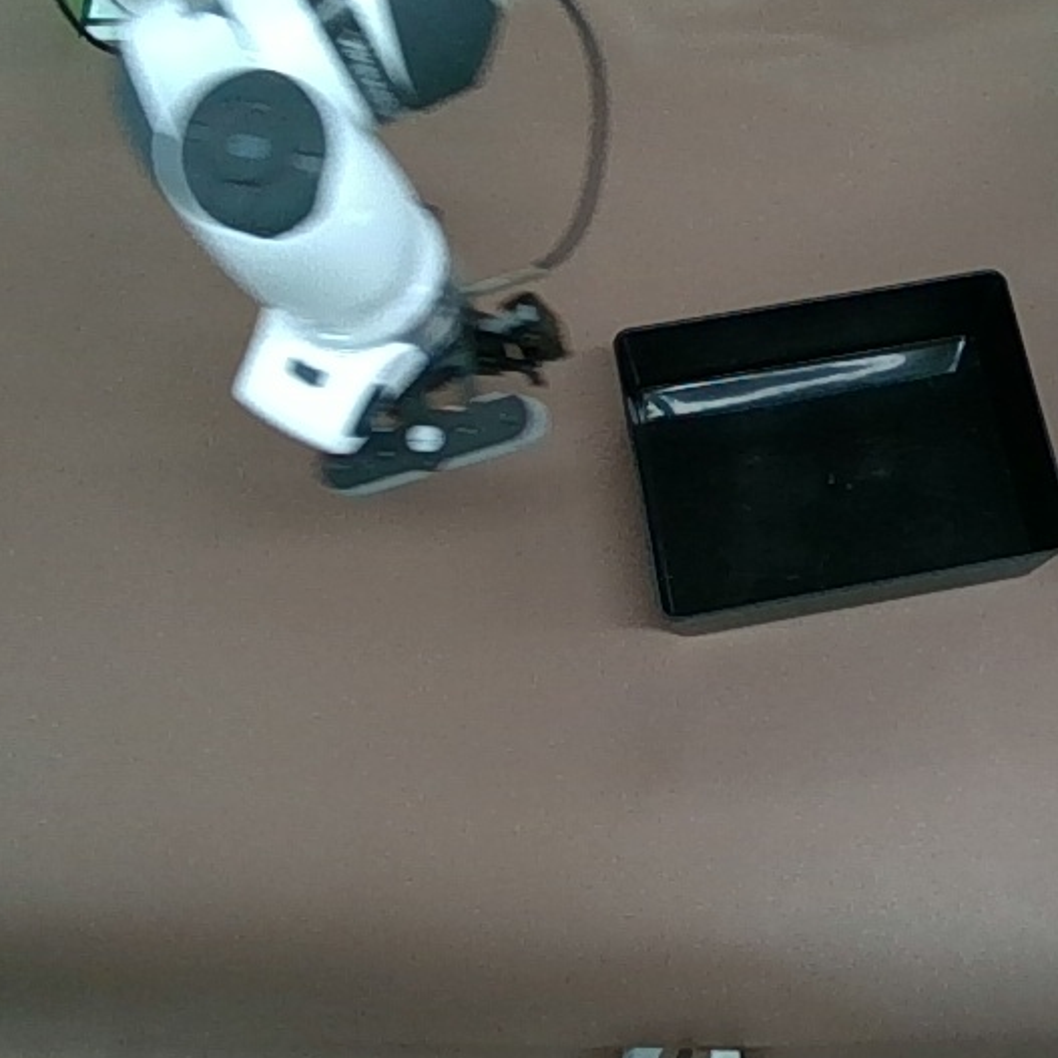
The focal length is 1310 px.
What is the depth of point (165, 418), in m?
1.133
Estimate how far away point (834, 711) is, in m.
1.049
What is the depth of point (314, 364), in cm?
66.8
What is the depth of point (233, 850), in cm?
101.5
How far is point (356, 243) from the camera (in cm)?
56.7
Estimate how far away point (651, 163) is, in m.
1.214
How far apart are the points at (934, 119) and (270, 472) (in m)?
0.683
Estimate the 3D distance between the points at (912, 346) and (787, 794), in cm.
40.2
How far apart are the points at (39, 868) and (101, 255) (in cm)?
53.3
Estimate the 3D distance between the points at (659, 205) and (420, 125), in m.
0.241
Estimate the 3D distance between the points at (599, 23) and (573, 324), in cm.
31.3
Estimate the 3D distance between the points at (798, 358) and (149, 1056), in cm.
74.8
